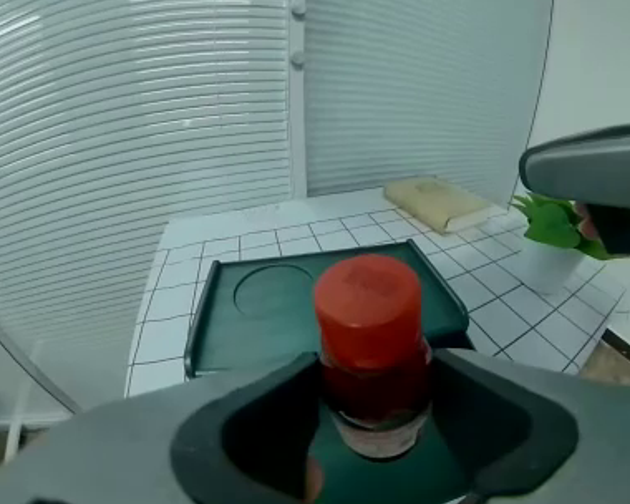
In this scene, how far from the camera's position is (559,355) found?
207 mm

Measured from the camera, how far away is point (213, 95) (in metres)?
0.451

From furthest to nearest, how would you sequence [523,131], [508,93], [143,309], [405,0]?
[523,131] > [508,93] > [405,0] > [143,309]

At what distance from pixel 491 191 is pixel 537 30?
0.742m

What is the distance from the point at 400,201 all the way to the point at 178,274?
0.459m

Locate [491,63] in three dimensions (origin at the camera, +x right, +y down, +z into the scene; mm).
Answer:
(569, -643, 572)

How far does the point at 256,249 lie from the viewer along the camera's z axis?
1.438ft

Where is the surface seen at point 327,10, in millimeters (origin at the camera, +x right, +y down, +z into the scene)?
(0, -523, 411)

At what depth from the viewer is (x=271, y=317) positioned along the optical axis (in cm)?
23.2

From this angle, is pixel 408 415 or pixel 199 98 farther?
pixel 199 98

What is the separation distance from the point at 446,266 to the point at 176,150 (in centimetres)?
57.1

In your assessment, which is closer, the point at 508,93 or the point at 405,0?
the point at 405,0

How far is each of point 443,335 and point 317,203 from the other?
0.443 m

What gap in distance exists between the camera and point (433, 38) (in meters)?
0.492

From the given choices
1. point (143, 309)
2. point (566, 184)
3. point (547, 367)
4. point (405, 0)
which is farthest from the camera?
point (405, 0)

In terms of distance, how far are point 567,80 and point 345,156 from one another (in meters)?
1.040

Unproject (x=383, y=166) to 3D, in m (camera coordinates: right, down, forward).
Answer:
(0.192, -0.246, 0.671)

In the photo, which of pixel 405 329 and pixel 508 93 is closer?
pixel 405 329

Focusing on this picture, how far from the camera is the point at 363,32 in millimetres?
455

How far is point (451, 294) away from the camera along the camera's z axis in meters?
0.217

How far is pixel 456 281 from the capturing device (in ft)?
1.118

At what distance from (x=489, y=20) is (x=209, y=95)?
2.852 ft

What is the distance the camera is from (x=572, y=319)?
0.240 metres
